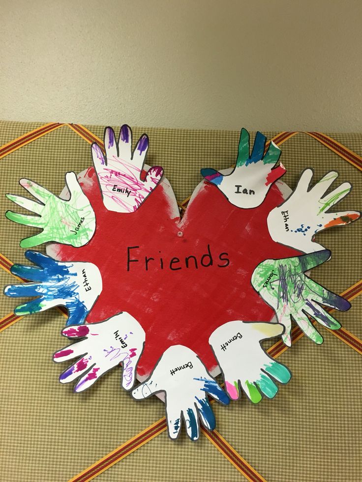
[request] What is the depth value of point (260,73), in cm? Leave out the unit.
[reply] 72.6
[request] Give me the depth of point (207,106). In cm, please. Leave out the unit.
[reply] 72.4
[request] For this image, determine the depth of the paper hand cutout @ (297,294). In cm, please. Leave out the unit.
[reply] 67.3
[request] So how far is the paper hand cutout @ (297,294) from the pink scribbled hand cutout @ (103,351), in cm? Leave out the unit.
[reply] 29.6
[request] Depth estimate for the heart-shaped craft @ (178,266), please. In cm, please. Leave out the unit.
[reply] 67.8
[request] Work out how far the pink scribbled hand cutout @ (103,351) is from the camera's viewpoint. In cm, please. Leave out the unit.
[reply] 66.3
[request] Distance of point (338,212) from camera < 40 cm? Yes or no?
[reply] No
